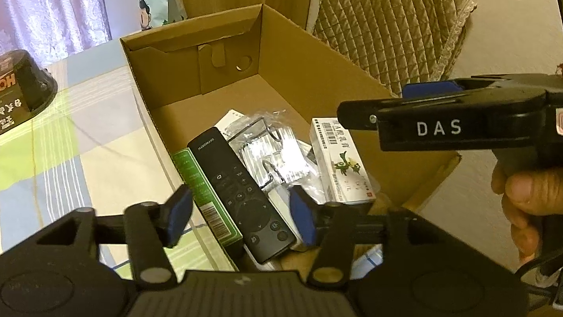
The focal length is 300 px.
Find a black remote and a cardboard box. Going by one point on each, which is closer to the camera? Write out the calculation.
Black remote: at (267, 237), depth ≈ 23.5 cm
Cardboard box: at (248, 60), depth ≈ 45.9 cm
Compare the depths: 23.5 < 45.9
Closer to the camera: black remote
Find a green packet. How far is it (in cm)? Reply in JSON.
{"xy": [215, 213], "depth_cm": 24.7}
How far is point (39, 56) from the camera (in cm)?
116.3
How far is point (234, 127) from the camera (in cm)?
34.7
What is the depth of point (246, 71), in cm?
46.9
